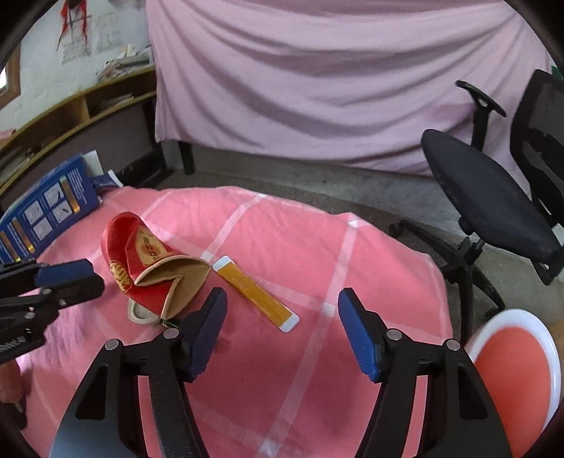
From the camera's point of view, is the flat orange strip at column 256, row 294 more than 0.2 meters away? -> no
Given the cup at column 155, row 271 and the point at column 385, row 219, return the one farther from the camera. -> the point at column 385, row 219
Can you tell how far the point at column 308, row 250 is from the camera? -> 17.9 centimeters
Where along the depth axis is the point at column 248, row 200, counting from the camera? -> 22.4 centimeters
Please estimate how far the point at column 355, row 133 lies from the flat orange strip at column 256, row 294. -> 78.7 centimeters
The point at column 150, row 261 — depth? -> 13.5 centimeters
